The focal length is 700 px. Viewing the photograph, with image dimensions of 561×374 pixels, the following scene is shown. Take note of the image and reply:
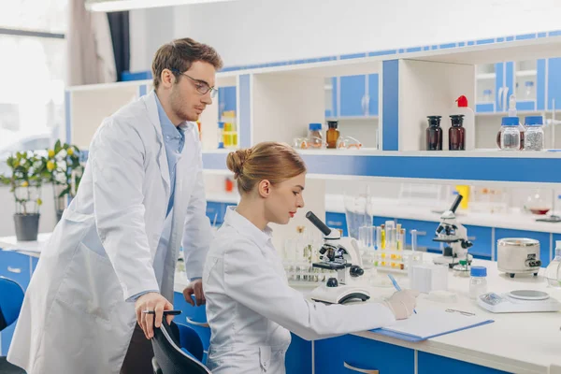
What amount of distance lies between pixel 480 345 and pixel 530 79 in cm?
348

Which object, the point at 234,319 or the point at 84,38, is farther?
the point at 84,38

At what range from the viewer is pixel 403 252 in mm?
2922

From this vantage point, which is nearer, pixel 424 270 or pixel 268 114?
pixel 424 270

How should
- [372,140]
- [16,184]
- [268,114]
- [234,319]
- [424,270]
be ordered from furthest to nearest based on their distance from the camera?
1. [372,140]
2. [16,184]
3. [268,114]
4. [424,270]
5. [234,319]

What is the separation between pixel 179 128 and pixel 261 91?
86 cm

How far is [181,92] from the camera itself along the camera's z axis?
2229 mm

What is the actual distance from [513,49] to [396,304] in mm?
966

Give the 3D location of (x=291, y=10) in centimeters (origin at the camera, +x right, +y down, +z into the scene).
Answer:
(9, -144, 575)

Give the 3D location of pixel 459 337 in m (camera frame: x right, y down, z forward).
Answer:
(0.48, 0.40, 1.88)

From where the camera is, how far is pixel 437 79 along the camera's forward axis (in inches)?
107

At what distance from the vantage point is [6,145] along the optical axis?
587cm

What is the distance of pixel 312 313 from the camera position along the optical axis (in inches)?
72.2

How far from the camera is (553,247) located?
4.31m

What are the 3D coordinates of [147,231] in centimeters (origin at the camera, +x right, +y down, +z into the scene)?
(-43, 14, 224)

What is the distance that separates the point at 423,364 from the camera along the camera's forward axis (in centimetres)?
191

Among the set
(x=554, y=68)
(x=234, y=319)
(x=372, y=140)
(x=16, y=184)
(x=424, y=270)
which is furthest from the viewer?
(x=372, y=140)

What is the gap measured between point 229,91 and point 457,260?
11.7 ft

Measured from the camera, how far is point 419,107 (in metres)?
2.66

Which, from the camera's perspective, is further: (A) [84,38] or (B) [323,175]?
(A) [84,38]

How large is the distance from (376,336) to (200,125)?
1915mm

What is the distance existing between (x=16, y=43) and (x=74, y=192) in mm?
2227

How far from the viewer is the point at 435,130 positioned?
2.57 meters
